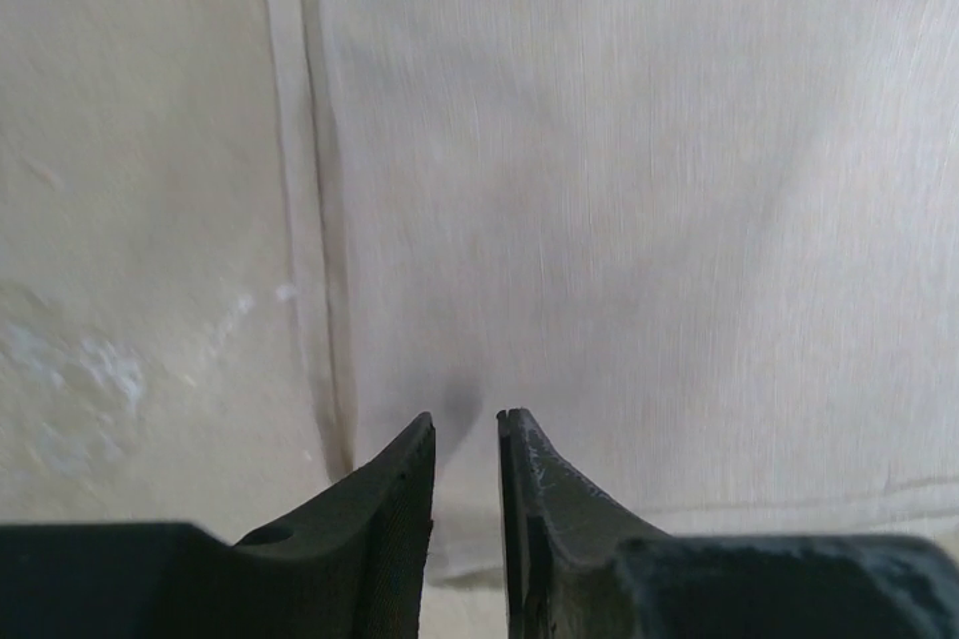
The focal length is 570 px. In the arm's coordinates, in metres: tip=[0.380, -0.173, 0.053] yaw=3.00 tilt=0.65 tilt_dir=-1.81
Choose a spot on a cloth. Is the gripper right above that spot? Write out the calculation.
Cloth: pixel (690, 209)
Where the gripper would land: (471, 379)
Offset right in the picture ≈ 0.070 m
Offset up in the picture ≈ 0.054 m
Picture right, in the arm's axes = (cos(yaw), sin(yaw)) = (cos(3.00), sin(3.00)) = (-0.990, 0.141)
Picture up, in the arm's axes = (-sin(yaw), cos(yaw)) = (-0.141, -0.990)
Move = offset right × picture right + offset up × picture up = 0.070 × (-0.990, 0.141) + 0.054 × (-0.141, -0.990) = (-0.077, -0.044) m
Target = tip + move = (0.380, -0.173) + (-0.077, -0.044) = (0.303, -0.217) m
Length of the move = √((-0.077)² + (-0.044)²) = 0.089 m
Lined up (within 0.02 m)? 0.089 ≥ 0.02, so no
